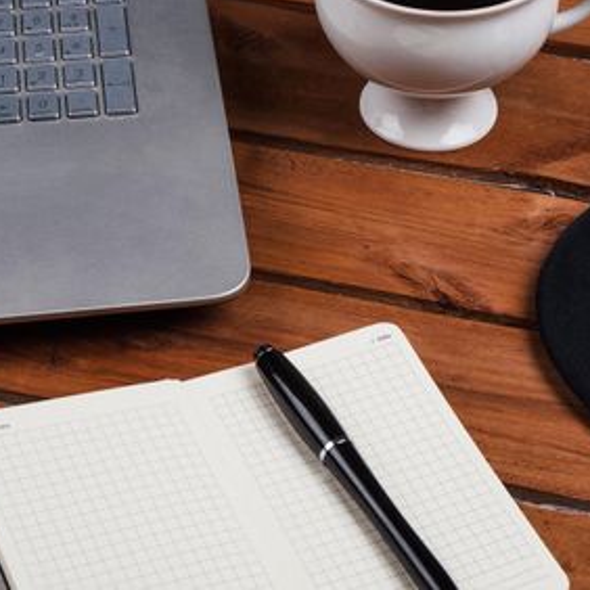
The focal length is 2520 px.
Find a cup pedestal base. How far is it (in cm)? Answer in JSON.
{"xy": [427, 118], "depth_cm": 102.2}
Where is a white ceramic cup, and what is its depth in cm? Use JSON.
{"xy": [442, 42], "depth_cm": 95.2}
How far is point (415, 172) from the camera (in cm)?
101.1
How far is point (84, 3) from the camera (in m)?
1.030
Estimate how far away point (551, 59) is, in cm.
107.2
